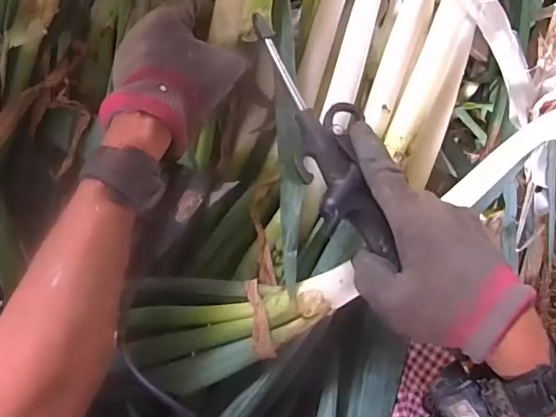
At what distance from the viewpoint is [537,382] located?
265 millimetres

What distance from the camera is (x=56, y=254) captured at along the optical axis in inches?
10.46

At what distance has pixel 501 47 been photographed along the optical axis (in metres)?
0.42

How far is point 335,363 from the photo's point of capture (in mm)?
456

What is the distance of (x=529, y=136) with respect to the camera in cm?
44.7

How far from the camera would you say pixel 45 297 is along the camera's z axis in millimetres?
253

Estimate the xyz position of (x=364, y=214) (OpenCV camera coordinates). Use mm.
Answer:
(58, 4, 326)

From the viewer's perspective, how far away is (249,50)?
399 millimetres

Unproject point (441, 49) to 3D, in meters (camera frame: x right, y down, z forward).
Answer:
(0.156, -0.142, 0.422)

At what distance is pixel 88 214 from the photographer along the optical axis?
27.5cm

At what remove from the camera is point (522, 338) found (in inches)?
10.65
